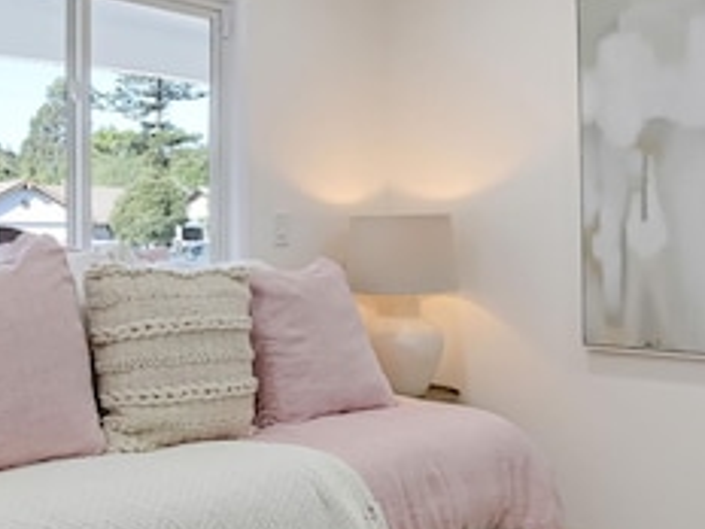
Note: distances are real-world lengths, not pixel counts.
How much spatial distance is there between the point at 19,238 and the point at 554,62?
6.36ft

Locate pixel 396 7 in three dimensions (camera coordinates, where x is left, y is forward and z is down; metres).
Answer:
(-0.17, 3.79, -1.06)

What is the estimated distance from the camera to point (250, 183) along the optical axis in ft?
10.7

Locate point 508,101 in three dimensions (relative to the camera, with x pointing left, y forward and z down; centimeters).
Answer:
(-56, 342, -60)

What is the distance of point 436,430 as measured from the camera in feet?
8.17

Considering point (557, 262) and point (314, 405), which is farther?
point (557, 262)

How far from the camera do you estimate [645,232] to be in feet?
10.1

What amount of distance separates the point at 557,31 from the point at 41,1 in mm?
1756

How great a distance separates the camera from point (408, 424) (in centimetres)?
252

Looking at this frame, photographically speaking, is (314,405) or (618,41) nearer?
(314,405)

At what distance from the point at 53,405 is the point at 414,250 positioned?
1.63 metres

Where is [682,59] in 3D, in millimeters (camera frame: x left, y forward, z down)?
(-1020, 2965, -646)

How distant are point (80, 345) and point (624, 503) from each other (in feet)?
6.43

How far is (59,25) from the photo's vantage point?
2779 millimetres

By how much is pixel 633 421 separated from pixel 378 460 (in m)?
1.25

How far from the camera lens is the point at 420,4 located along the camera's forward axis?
3697 mm

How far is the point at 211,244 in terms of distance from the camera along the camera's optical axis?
3.25 metres

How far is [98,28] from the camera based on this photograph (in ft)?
9.46

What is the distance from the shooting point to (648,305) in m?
3.07

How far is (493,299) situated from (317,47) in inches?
46.0

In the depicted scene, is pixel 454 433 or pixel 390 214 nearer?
pixel 454 433
